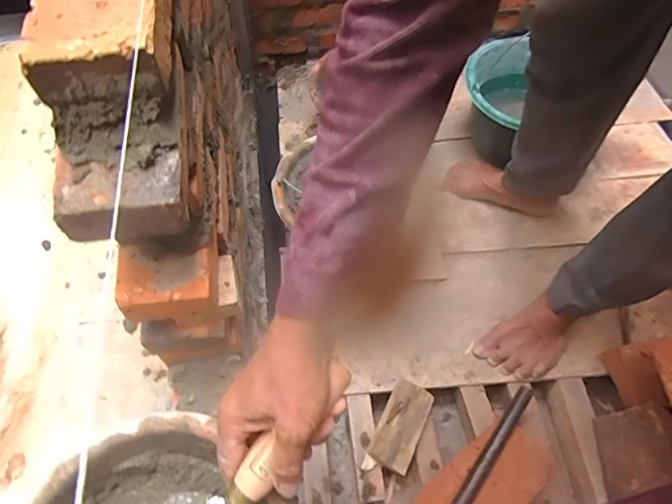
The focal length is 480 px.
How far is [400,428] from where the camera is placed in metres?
0.78

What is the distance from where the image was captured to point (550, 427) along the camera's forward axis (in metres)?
0.88

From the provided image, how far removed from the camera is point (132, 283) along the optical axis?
462 mm

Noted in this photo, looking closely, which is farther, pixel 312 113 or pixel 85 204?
pixel 312 113

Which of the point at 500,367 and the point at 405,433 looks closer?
the point at 405,433

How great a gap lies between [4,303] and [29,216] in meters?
0.17

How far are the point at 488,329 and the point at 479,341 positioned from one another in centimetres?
3.4

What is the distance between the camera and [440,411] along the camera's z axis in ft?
2.90

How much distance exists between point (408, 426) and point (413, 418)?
1.4 cm

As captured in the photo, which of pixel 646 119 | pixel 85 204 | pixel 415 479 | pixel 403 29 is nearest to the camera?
pixel 403 29

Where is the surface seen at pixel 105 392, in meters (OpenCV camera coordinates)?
(-0.340, 0.205, 0.689)

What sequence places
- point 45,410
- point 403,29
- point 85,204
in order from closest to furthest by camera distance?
point 403,29 < point 85,204 < point 45,410

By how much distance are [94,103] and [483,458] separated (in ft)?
2.25

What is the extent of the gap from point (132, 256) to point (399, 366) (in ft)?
1.76

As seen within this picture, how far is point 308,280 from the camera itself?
33.0 cm

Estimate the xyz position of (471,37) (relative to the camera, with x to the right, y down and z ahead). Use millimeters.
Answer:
(81, -131, 295)

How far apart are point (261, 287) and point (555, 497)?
2.000 feet

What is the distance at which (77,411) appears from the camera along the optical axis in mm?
678

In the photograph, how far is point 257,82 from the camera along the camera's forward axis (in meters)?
1.26

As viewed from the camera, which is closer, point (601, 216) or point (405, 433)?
point (405, 433)

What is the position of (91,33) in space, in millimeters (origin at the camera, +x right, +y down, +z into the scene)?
(-177, -159, 322)

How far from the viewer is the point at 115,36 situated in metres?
0.32

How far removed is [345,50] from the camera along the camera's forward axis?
306mm
